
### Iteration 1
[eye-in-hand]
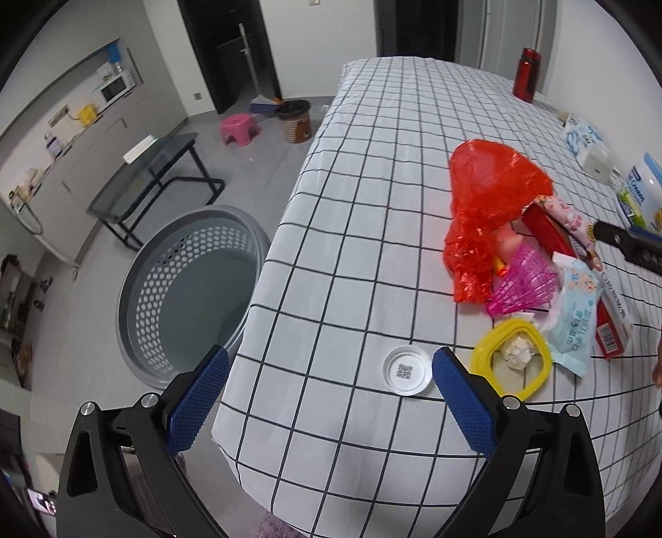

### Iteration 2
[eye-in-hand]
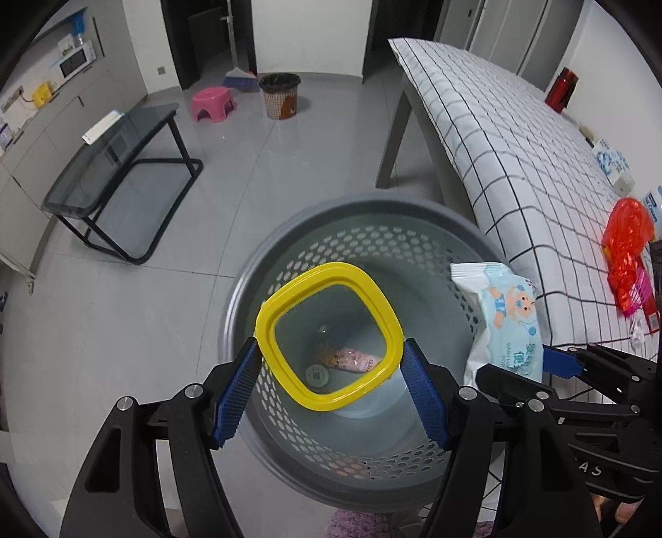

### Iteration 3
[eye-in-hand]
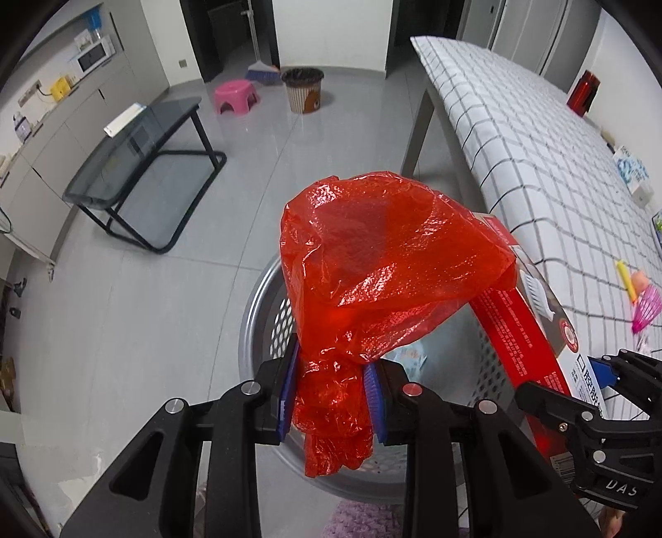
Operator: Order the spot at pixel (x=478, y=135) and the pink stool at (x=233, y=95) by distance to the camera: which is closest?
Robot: spot at pixel (x=478, y=135)
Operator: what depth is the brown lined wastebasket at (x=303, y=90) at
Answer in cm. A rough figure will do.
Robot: 123
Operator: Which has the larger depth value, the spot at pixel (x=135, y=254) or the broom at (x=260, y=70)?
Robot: broom at (x=260, y=70)
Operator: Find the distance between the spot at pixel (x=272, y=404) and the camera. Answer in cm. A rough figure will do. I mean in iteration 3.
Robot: 7
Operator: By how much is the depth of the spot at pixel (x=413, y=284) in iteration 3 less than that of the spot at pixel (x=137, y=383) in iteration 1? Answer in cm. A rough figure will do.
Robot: 81
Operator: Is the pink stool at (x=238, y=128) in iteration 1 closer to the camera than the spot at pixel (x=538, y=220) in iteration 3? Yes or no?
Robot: No.
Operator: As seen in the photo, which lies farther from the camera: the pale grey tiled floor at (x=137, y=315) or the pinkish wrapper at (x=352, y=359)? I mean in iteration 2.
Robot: pale grey tiled floor
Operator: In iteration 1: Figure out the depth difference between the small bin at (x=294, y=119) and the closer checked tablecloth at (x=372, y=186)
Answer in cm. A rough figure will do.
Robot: 118
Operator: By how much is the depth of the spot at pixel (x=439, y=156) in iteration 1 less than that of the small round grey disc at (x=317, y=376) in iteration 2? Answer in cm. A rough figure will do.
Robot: 8
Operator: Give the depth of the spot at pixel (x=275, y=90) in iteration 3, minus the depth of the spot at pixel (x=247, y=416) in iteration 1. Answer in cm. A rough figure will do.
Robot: 139
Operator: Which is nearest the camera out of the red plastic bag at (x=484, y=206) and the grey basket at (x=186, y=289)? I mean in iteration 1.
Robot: red plastic bag
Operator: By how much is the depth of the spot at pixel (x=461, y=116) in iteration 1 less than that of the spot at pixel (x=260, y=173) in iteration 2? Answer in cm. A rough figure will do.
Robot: 81
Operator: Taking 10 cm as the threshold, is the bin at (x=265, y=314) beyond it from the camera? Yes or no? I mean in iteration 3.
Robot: Yes.
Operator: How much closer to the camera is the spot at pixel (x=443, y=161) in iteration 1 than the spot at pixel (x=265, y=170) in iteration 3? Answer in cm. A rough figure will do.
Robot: 90
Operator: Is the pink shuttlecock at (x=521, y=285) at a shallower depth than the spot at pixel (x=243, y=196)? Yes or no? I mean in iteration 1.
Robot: Yes.
